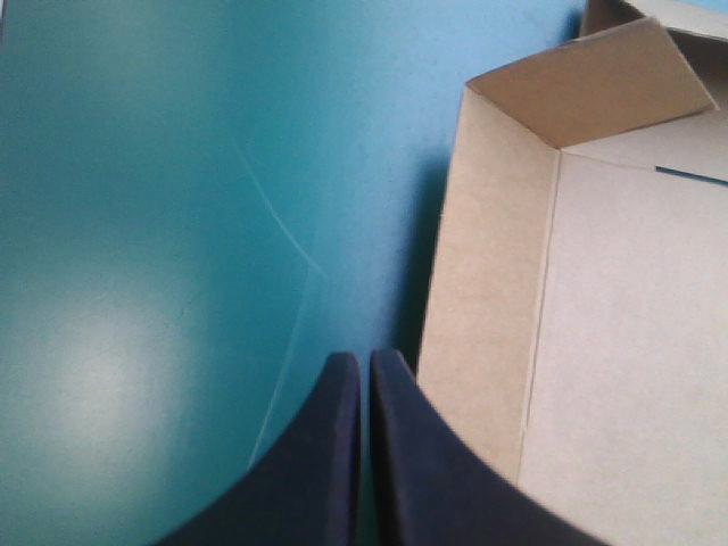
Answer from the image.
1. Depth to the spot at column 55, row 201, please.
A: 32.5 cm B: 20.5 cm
A
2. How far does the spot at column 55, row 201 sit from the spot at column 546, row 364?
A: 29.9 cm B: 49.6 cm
A
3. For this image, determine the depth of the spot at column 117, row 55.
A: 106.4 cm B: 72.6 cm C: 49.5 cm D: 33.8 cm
D
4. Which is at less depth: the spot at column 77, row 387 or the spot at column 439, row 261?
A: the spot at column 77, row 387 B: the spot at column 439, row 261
B
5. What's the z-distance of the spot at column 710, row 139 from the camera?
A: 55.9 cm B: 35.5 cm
B
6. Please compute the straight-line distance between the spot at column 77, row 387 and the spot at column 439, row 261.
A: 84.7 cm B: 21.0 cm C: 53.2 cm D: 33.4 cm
B
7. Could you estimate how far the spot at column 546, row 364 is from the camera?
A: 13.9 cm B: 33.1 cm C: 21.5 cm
B
